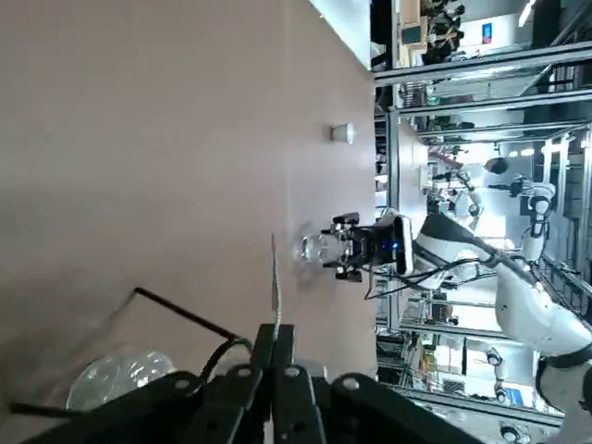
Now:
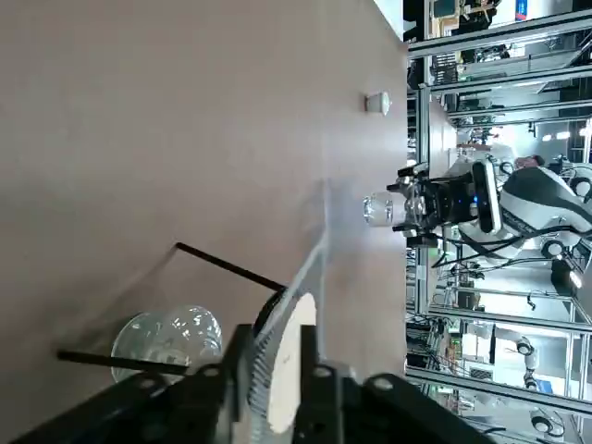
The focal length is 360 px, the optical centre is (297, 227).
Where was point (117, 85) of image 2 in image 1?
[77, 148]
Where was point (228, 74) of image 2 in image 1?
[189, 123]
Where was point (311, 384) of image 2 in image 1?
on the gripper
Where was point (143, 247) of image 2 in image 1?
[102, 295]
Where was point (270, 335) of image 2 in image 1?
hidden
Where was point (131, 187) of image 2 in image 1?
[90, 240]
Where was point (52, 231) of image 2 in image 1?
[9, 291]
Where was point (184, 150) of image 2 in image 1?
[144, 200]
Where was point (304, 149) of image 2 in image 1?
[267, 184]
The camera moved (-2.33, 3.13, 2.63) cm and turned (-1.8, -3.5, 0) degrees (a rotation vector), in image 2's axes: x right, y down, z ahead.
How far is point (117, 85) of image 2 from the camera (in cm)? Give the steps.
Match in image 1: (77, 148)
Lens distortion: small
With the camera's turn undone = (77, 148) rotated by (1.8, 3.5, 0) degrees = (105, 139)
Shift in y = 139 - 85 = 54 px
Pixels from centre = 139 - 227 = -88 px
Depth = (focal length · move down - pixels from centre · move ahead) / shift = (360 · 3.13 - (-88) · 2.63) / 54 = (1126.8 - (-231.44)) / 54 = 1358.24 / 54 = 25.2 cm
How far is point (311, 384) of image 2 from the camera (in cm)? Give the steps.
Match in image 1: it moves with the camera, so can't triangulate
Depth ≈ 10.3 cm
